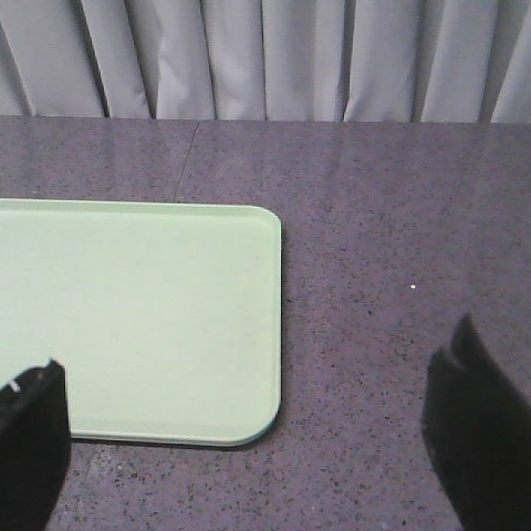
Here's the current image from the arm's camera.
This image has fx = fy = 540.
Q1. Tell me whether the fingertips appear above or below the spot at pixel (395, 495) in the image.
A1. above

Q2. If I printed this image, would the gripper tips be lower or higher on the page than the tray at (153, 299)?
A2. lower

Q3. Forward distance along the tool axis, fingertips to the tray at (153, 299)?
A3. roughly 30.5 centimeters

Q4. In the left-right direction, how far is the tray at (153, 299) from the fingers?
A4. left 6.8 centimeters

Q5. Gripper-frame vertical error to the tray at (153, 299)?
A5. down 12.1 centimeters

